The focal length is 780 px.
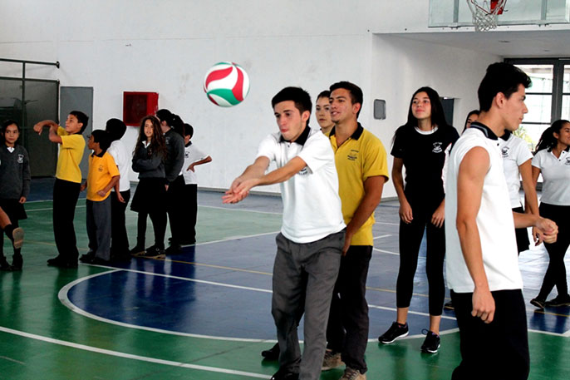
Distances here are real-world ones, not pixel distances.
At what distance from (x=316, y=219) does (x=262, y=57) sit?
1603cm

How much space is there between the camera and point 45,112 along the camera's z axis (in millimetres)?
24188

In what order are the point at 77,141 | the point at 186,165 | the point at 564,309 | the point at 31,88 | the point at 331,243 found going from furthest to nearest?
the point at 31,88
the point at 186,165
the point at 77,141
the point at 564,309
the point at 331,243

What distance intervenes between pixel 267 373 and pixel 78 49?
19.8 metres

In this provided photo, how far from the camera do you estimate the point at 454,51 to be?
22.4 m

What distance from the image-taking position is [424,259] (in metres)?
11.6

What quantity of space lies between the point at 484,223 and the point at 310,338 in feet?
5.49

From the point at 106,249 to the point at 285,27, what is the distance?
37.8 feet

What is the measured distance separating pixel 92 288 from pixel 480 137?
599 centimetres

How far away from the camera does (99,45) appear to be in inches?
919

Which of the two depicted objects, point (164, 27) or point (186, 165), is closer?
point (186, 165)

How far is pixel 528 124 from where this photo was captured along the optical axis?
2541 cm

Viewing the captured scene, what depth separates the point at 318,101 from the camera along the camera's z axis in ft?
21.9

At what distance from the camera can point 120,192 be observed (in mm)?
10625

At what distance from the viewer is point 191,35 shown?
2166cm

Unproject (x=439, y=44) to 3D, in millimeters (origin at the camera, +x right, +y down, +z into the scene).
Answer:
(4308, -4043, 21547)

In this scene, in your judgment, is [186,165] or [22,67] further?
[22,67]

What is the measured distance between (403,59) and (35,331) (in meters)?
15.2

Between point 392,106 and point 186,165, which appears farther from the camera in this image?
point 392,106

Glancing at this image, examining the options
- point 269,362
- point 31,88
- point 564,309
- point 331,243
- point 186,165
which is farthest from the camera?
point 31,88

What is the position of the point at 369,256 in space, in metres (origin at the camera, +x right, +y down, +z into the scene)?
(0.62, 0.49, 5.68)

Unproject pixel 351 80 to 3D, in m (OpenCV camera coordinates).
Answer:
(1.67, -2.73, 19.31)

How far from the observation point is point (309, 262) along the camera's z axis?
16.8ft
